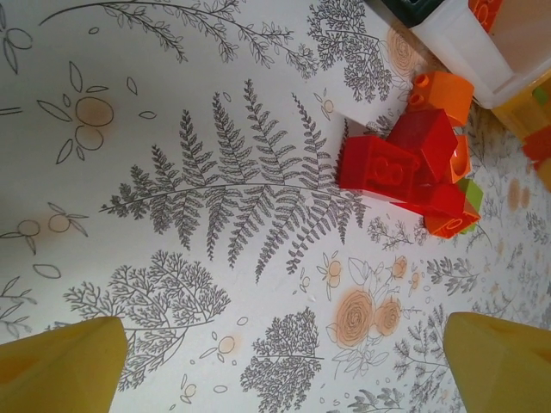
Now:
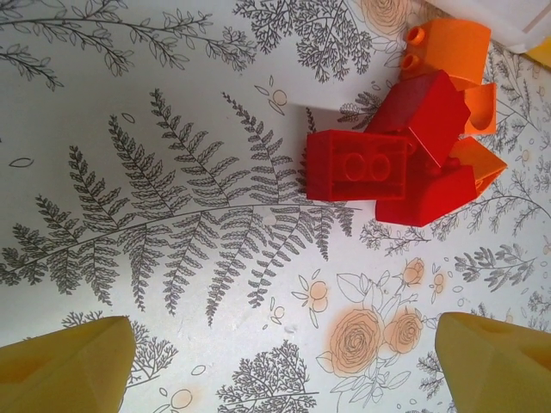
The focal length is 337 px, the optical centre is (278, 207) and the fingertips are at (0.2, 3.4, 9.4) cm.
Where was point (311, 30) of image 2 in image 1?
[355, 60]
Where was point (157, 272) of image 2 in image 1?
[226, 228]
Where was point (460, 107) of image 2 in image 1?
[453, 139]
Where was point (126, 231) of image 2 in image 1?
[211, 188]
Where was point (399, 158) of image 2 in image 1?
[408, 171]
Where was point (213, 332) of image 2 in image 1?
[258, 289]
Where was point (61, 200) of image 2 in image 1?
[169, 152]
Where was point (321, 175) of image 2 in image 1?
[356, 172]
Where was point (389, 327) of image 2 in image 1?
[378, 311]
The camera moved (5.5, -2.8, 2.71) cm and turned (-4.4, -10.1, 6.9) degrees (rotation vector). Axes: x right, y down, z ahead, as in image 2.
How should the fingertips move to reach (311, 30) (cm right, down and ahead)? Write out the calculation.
In image 1: (355, 60)
Lens distortion: small
With the camera's turn undone = (355, 60) rotated by (4.4, 10.1, -6.9) degrees = (403, 6)
Parallax in x = 403 − 311 = 92 px
Pixels from centre = 403 − 278 = 125 px
Depth = (focal length × move right − pixels from centre × move ahead) ÷ parallax = (337 × 5.5 − 125 × 2.71) ÷ 92 = (1853.5 − 338.75) ÷ 92 = 1514.75 ÷ 92 = 16.5 cm
Right of the camera = (x − centre x) × depth ÷ focal length = (311 − 278) × 16.5 ÷ 337 = 1.6 cm
Down from the camera = (y − centre y) × depth ÷ focal length = (30 − 207) × 16.5 ÷ 337 = -8.7 cm
Offset = (right, down, depth) − fingertips = (1.6, -8.7, 16.5) − (0.2, 3.4, 9.4) = (1.4, -12.1, 7.1) cm
Between the fingers? no
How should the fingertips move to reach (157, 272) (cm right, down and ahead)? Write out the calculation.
In image 1: (226, 228)
Lens distortion: small
With the camera's turn undone = (226, 228) rotated by (4.4, 10.1, -6.9) degrees = (287, 204)
Parallax in x = 287 − 157 = 130 px
Pixels from centre = 287 − 278 = 9 px
Depth = (focal length × move right − pixels from centre × move ahead) ÷ parallax = (337 × 5.5 − 9 × 2.71) ÷ 130 = (1853.5 − 24.39) ÷ 130 = 1829.11 ÷ 130 = 14.1 cm
Right of the camera = (x − centre x) × depth ÷ focal length = (157 − 278) × 14.1 ÷ 337 = -5.1 cm
Down from the camera = (y − centre y) × depth ÷ focal length = (272 − 207) × 14.1 ÷ 337 = 2.7 cm
Offset = (right, down, depth) − fingertips = (-5.1, 2.7, 14.1) − (0.2, 3.4, 9.4) = (-5.3, -0.7, 4.7) cm
Between the fingers? no
